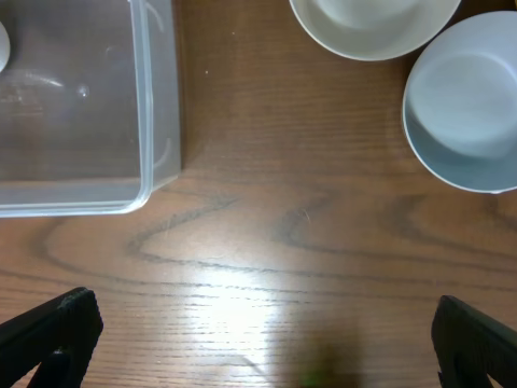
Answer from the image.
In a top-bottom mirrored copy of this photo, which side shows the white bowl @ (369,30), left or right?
right

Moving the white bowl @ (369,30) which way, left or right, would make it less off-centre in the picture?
left

